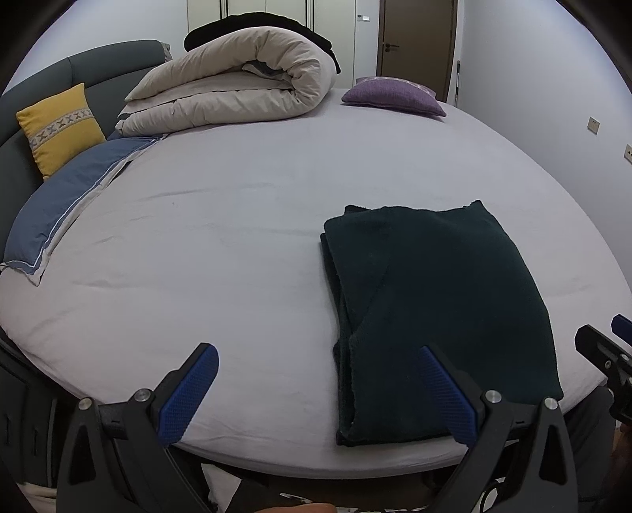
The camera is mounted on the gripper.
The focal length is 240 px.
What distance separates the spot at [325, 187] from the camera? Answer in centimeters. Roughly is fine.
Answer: 39 centimeters
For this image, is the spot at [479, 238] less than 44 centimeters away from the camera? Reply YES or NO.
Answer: YES
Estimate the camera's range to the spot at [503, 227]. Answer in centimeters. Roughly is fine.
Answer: 34 centimeters
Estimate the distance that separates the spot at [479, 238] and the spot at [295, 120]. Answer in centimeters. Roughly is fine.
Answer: 68 centimeters
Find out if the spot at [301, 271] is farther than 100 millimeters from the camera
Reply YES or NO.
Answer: YES
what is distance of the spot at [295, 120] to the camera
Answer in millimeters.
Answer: 671 millimeters
